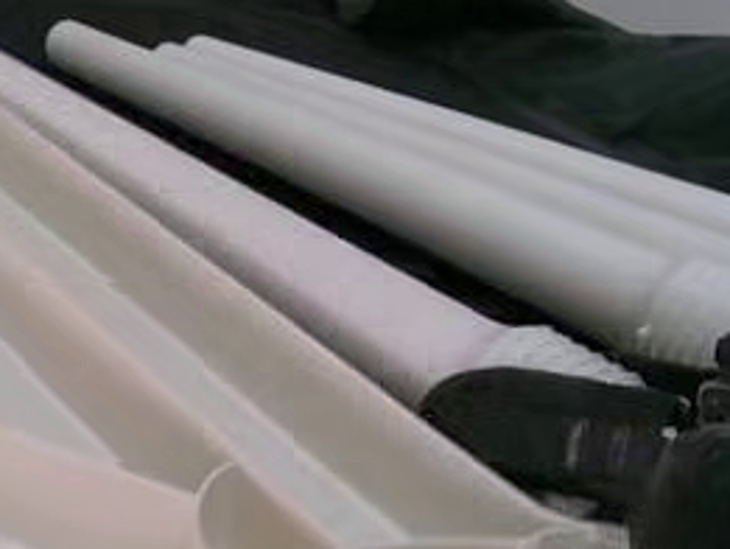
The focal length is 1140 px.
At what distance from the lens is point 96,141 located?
16.75 inches

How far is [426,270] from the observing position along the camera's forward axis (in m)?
0.429

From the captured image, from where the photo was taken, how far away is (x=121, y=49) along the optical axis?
524 millimetres

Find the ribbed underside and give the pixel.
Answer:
[6, 449]

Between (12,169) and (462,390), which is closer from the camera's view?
(462,390)

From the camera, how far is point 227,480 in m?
0.240

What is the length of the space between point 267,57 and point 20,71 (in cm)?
12.5

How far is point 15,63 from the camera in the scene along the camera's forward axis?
0.484m

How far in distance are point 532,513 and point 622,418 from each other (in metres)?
0.035

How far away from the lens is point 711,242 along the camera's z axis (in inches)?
14.80

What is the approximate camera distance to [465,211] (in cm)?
42.1

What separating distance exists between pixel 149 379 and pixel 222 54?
304 millimetres

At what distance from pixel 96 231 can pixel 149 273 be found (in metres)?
0.030

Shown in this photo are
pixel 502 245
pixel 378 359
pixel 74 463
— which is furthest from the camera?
pixel 502 245

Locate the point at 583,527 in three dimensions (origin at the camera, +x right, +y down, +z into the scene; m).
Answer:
(0.046, 0.054, 0.242)

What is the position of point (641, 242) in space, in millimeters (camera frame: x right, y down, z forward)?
(86, -9, 375)

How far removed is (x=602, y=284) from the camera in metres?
0.356

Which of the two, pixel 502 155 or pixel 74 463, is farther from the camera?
pixel 502 155
